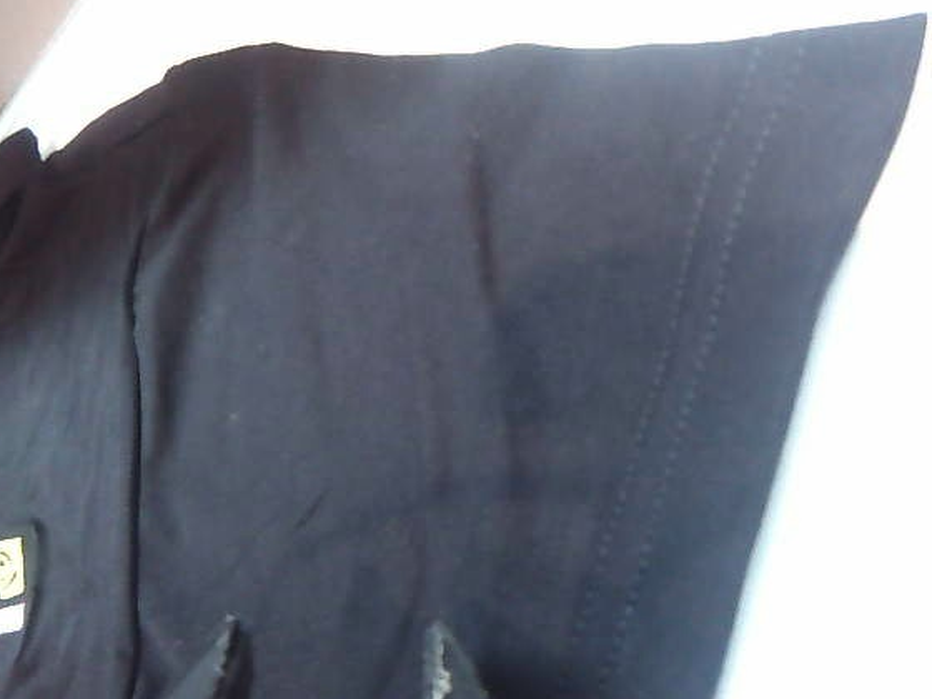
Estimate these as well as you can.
How much more forward travel do the fingers need to be level with the dark fabric located at 350,350?
0.069 meters

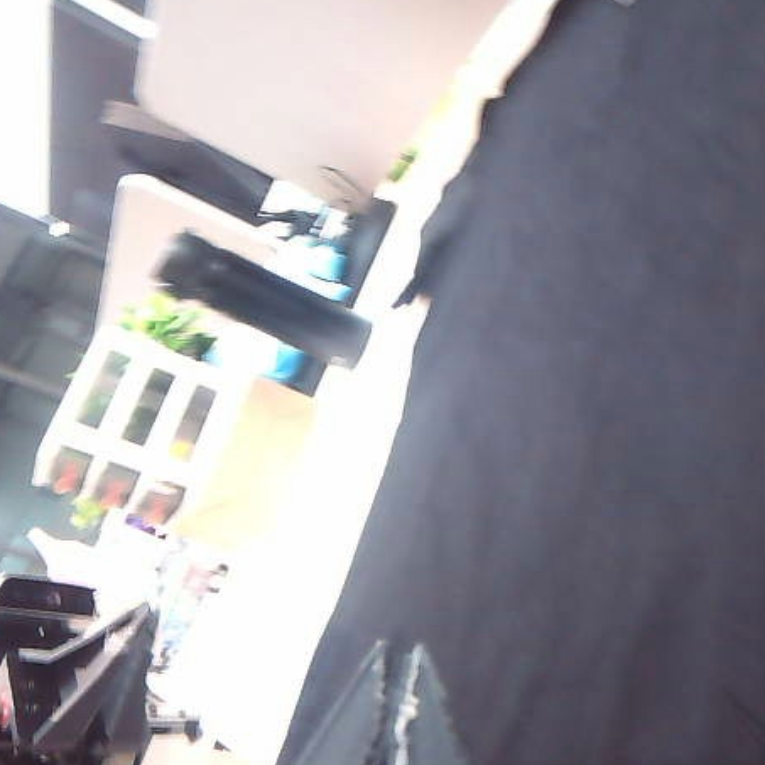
How much more forward travel do the fingers need to be level with the dark fabric located at 686,532?
0.135 meters

